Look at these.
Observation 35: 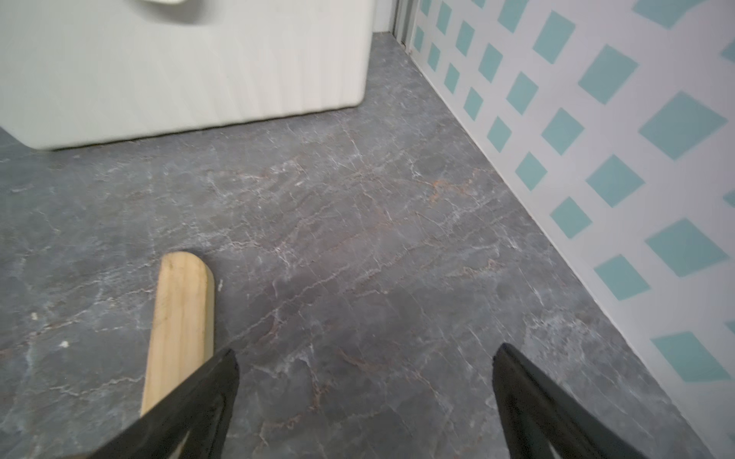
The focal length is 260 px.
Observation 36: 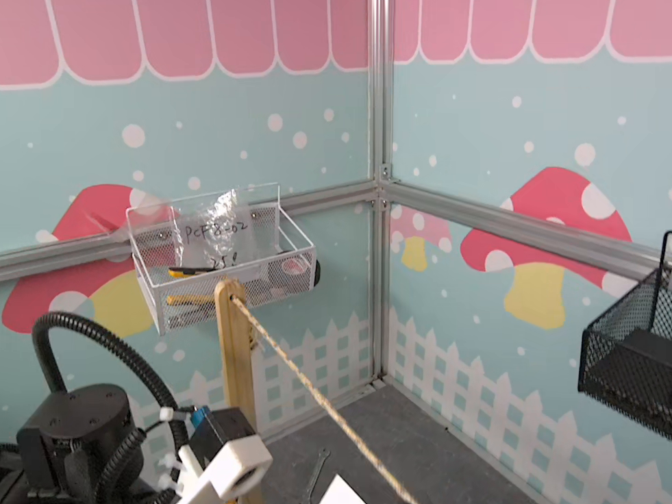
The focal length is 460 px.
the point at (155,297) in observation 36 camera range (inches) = 23.6
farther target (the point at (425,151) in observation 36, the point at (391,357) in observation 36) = point at (391,357) in observation 36
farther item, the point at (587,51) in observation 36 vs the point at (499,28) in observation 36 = point at (499,28) in observation 36
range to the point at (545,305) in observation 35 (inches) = 7.7
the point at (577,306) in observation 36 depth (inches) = 26.1
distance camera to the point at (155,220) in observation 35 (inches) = 8.0
